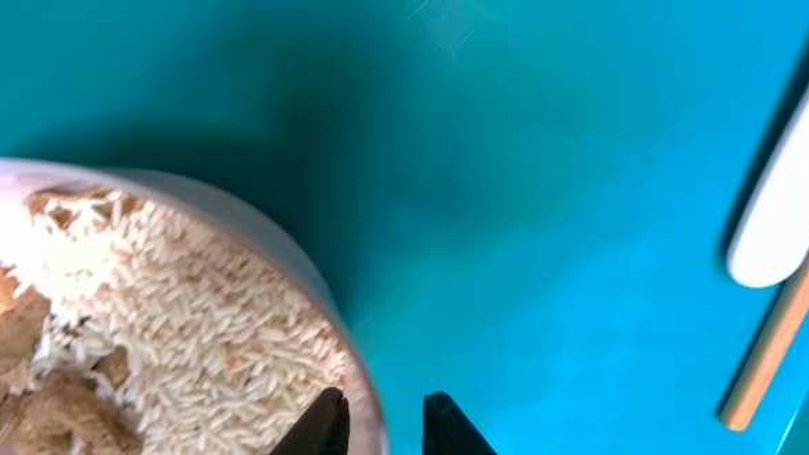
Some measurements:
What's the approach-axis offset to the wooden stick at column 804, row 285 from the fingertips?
0.046 metres
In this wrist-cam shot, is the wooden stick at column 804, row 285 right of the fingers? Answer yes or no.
Yes
